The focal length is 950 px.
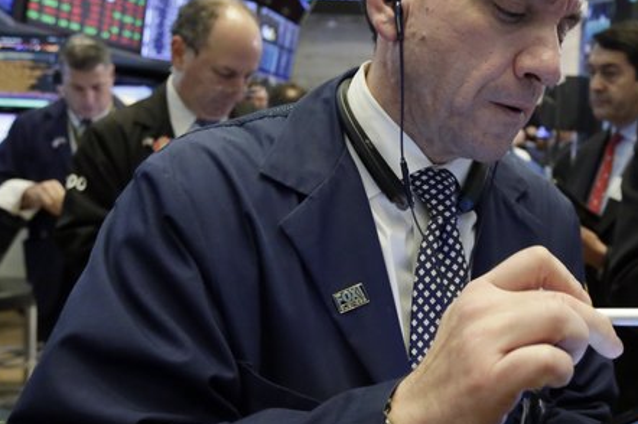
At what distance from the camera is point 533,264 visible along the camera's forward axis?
2.76ft

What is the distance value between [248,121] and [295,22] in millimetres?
8393

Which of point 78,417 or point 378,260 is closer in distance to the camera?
point 78,417

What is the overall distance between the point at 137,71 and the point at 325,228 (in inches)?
314

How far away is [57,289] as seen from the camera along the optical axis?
4.07 meters

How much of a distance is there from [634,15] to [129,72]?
5.12 meters

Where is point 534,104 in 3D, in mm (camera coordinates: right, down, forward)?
(263, -131, 1136)

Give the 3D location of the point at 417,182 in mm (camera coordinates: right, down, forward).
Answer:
(127, -38, 1210)

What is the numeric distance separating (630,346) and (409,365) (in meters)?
2.10

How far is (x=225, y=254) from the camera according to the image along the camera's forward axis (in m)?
1.05

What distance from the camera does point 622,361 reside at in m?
2.94

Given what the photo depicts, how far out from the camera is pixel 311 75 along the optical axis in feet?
43.3

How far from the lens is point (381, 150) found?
47.6 inches

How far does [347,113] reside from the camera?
1.24m

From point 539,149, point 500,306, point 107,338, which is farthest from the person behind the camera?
point 539,149

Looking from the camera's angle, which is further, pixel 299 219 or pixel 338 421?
pixel 299 219

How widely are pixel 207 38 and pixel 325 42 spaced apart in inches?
393

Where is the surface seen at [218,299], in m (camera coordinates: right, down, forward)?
(-0.11, 0.09, 1.04)

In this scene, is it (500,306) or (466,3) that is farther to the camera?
(466,3)

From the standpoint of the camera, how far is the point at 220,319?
3.41ft

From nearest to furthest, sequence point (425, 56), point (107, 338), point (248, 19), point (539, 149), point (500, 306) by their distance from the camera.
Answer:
1. point (500, 306)
2. point (107, 338)
3. point (425, 56)
4. point (248, 19)
5. point (539, 149)

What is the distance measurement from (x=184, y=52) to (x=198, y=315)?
8.42 ft

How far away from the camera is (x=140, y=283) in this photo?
3.27 feet
